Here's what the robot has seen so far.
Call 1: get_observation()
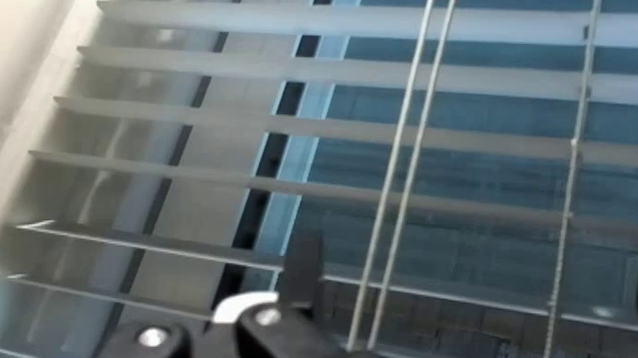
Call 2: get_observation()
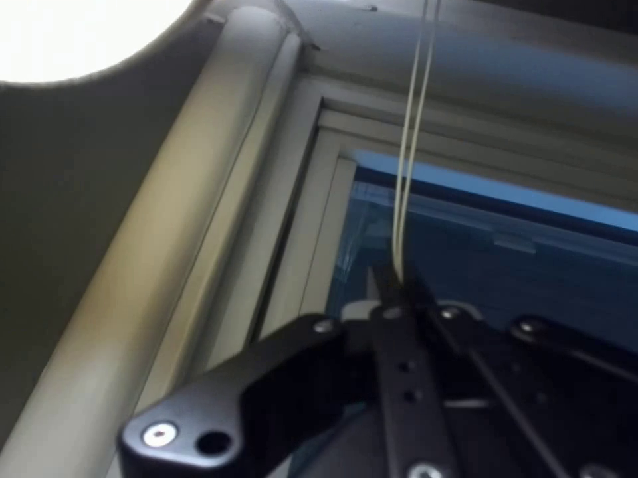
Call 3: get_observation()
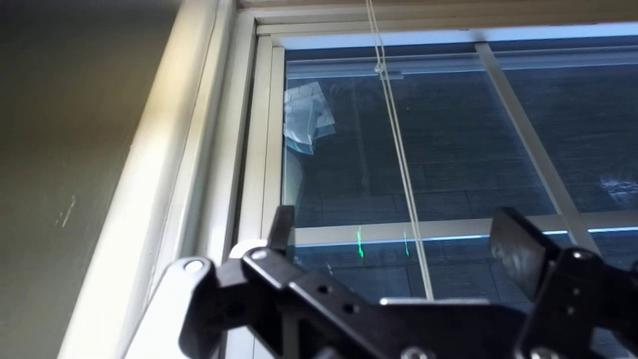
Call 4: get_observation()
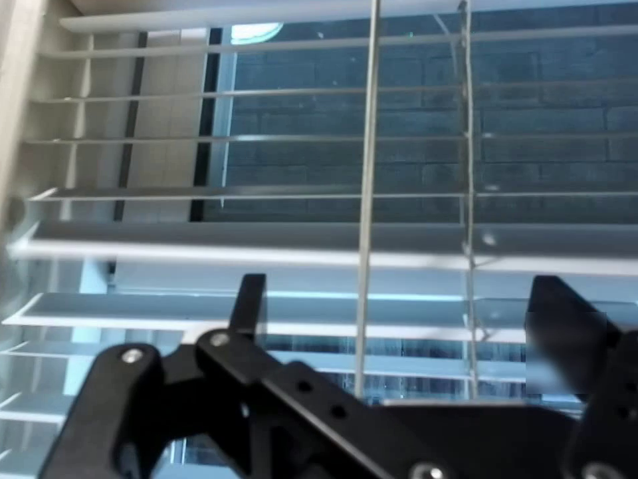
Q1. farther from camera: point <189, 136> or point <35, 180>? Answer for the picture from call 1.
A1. Point <189, 136>

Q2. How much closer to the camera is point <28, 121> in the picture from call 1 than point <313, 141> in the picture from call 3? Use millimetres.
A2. 124 millimeters

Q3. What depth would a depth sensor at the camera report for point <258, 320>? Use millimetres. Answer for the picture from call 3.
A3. Approximately 116 millimeters

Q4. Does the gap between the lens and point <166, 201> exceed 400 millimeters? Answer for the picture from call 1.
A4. No

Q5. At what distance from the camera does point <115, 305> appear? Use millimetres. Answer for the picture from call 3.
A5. Approximately 211 millimeters

